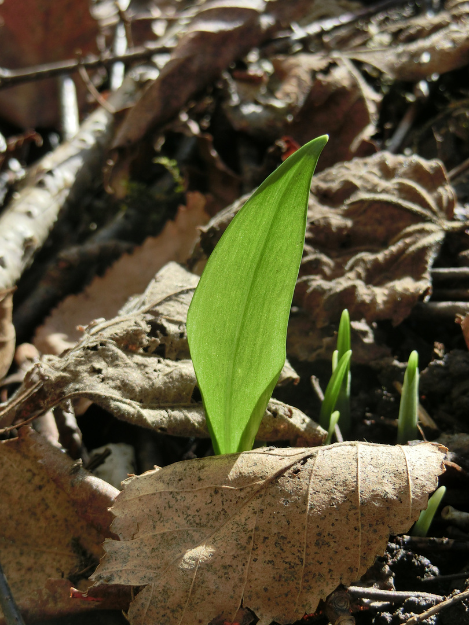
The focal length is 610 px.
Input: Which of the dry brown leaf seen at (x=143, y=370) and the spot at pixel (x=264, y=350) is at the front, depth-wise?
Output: The spot at pixel (x=264, y=350) is the nearer one.
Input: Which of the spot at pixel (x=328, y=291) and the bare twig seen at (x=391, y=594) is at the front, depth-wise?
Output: The bare twig seen at (x=391, y=594) is the nearer one.
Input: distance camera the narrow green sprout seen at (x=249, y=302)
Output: 12.0 centimeters from the camera.
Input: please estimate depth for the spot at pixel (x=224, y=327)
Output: Roughly 12.2 centimeters.
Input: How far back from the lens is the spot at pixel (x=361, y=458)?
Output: 13.5 centimeters or so.
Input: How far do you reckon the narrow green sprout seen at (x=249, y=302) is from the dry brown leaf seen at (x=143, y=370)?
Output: roughly 4.7 centimeters
